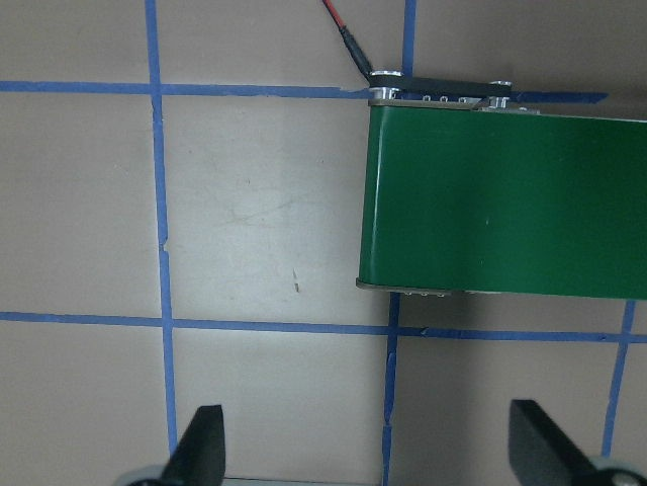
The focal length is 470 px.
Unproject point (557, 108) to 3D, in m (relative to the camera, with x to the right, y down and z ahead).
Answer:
(0.217, -0.127, 0.440)

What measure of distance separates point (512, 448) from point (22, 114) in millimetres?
510

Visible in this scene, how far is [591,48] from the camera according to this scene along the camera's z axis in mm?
427

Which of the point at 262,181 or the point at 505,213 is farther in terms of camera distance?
the point at 262,181

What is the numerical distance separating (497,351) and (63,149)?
19.23 inches

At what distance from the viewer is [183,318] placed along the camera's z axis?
1.636 feet

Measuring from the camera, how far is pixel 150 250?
1.585 feet

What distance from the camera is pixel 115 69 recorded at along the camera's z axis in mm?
445

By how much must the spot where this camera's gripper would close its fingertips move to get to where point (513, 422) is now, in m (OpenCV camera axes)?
(0.044, -0.004, -0.018)

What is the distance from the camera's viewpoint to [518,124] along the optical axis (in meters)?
0.374

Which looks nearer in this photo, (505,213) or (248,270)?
(505,213)

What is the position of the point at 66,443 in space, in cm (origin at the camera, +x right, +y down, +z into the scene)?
(-29.9, 22.9, 53.8)

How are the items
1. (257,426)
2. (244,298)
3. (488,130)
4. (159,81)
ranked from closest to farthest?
(488,130) < (159,81) < (244,298) < (257,426)

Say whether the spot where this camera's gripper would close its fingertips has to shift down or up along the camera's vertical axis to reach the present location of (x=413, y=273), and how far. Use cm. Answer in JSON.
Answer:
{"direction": "up", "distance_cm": 3.3}

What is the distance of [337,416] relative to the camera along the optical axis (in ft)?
1.698

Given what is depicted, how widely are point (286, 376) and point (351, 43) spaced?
0.343m

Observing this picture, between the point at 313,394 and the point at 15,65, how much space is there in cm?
44.5

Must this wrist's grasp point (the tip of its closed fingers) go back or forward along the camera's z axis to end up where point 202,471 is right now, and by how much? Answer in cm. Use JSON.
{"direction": "back", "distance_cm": 3.8}

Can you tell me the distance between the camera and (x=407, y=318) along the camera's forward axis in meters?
0.490

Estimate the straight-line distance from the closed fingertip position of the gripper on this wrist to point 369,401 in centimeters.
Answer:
37.1

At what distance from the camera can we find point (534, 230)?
15.50 inches

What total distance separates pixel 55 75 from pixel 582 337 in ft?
1.929

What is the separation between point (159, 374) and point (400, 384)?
26.4 cm

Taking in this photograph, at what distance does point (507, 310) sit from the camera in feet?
1.588

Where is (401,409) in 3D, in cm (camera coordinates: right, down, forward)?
(8.3, 18.0, 51.3)

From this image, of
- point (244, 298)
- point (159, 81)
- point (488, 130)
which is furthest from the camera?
point (244, 298)

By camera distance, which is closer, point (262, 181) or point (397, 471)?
point (262, 181)
